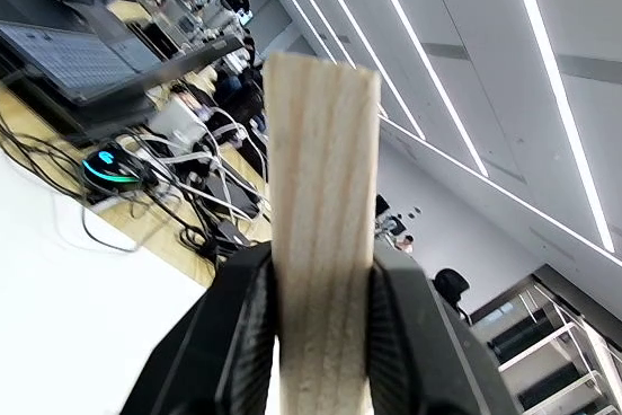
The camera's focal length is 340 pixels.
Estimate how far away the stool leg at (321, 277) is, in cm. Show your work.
Real size ≈ 2.1 cm
Edge pixels: (276, 277), (367, 277)
Size in pixels = 367 - 276 = 91 px
Depth = focal length × real size / size in pixels = 340 × 2.1 / 91 = 7.8 cm
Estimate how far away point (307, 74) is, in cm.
7.0
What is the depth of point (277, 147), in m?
0.07
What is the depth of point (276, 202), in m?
0.07
